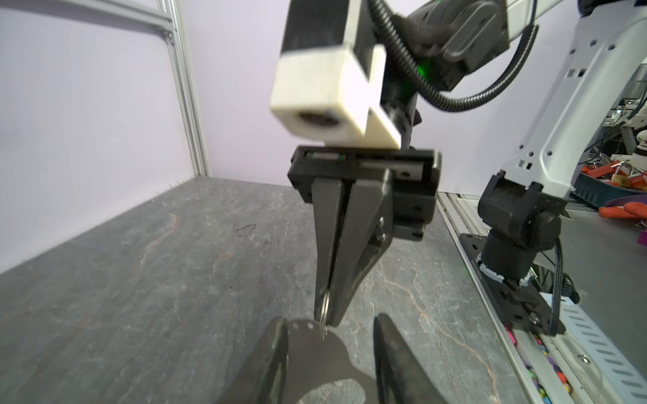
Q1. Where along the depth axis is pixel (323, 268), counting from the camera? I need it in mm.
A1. 132

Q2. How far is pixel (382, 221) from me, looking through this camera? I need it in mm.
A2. 142

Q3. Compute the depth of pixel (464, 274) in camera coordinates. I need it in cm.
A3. 37.1

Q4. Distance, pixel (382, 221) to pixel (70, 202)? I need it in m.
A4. 0.618

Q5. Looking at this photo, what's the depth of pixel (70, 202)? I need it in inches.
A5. 18.0

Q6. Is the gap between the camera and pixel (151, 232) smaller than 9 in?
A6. No.

